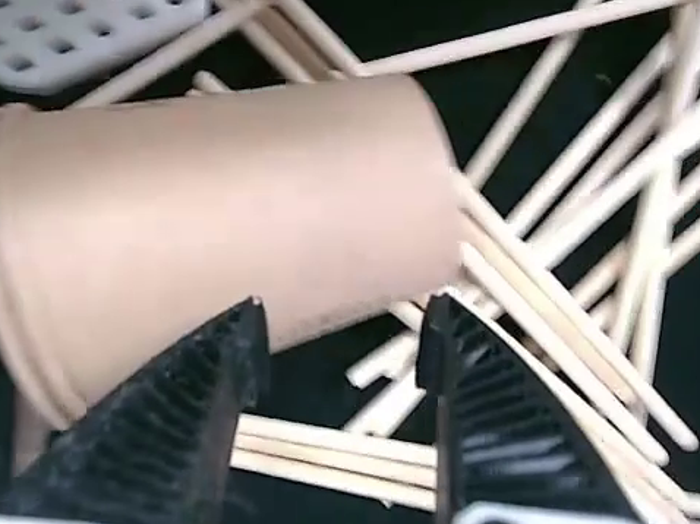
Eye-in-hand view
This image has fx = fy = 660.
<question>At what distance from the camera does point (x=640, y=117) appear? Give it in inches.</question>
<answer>8.4 inches or so.</answer>
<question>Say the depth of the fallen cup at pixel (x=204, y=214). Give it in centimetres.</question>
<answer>That's 12.7 centimetres.</answer>
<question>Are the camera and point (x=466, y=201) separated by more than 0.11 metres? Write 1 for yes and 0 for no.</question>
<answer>1</answer>
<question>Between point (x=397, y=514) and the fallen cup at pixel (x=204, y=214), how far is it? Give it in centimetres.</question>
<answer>About 12.8 centimetres.</answer>
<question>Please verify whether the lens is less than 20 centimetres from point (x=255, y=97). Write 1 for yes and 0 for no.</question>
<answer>1</answer>
